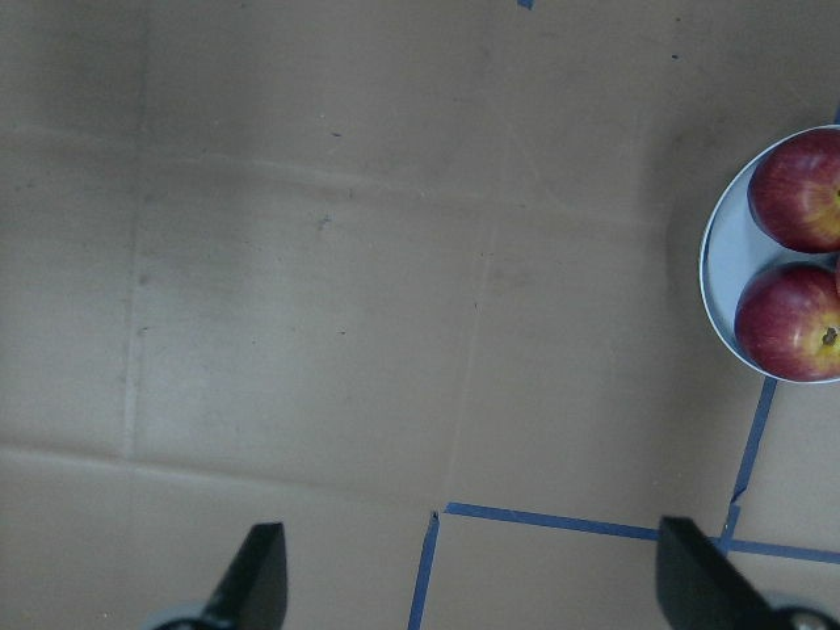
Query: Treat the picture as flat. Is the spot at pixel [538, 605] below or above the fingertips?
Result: Below
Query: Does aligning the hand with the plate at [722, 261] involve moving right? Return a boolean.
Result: True
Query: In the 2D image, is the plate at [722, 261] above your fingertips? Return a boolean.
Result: True
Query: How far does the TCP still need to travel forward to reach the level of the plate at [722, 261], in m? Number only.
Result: 0.292
